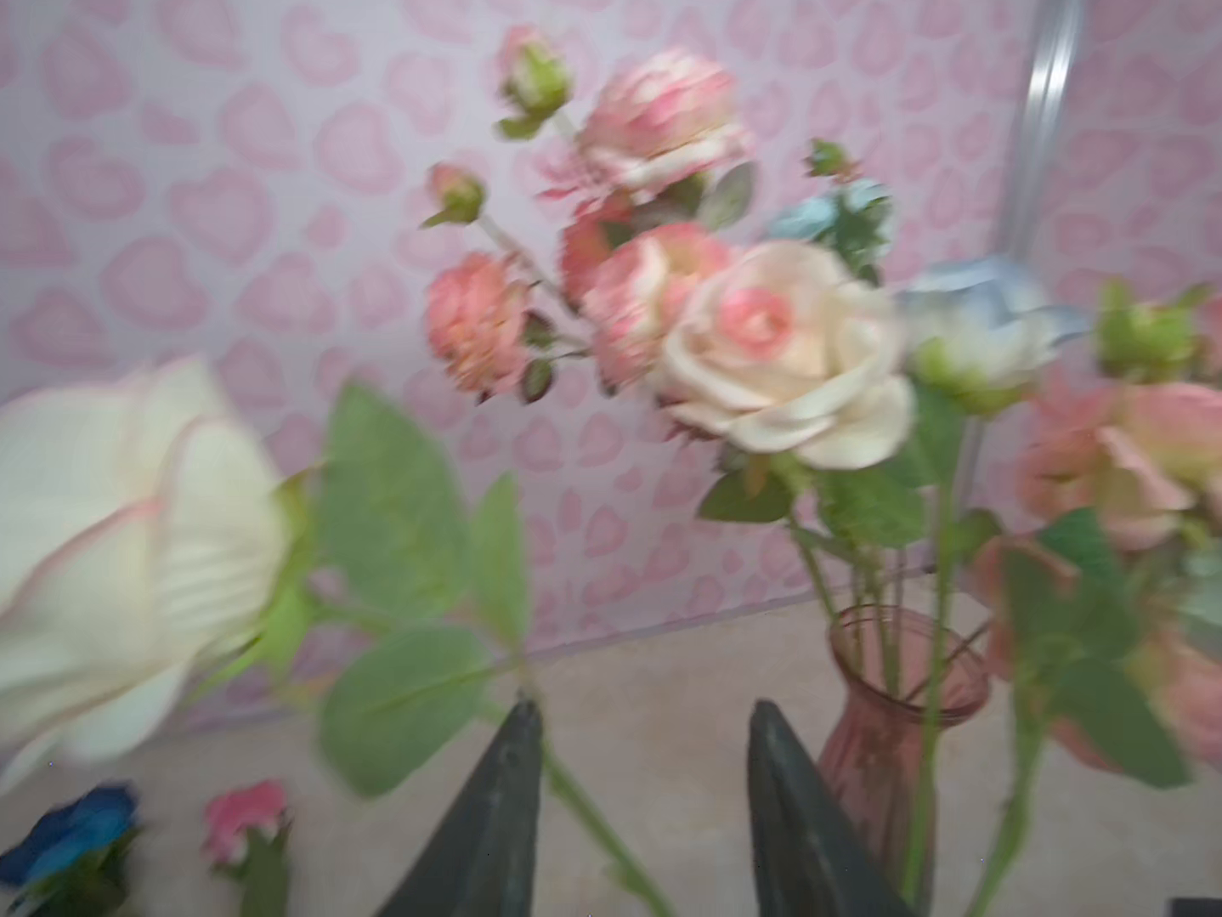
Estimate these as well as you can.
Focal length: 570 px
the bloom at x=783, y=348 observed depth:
18.2 centimetres
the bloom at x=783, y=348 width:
7.6 centimetres
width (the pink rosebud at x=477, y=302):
5.3 centimetres
